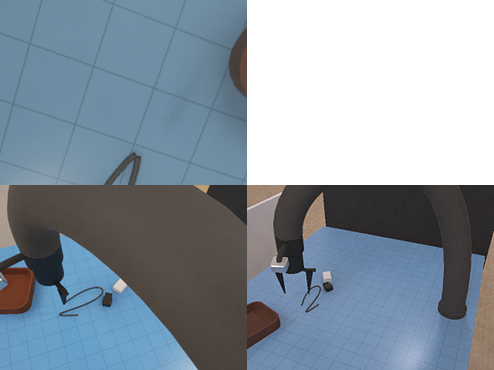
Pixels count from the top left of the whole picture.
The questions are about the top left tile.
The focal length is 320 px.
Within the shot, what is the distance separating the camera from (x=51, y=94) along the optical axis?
8.91 inches

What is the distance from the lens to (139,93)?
218mm

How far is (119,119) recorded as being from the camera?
223mm

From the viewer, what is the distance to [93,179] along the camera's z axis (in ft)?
0.764

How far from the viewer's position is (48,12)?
218 millimetres
